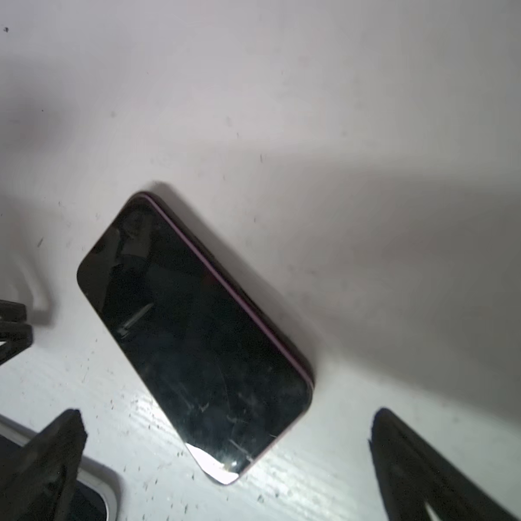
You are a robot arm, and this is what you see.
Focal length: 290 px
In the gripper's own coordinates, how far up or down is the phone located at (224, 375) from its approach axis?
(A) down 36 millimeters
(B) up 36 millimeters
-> (A) down 36 millimeters
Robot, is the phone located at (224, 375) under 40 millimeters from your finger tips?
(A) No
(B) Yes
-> (A) No
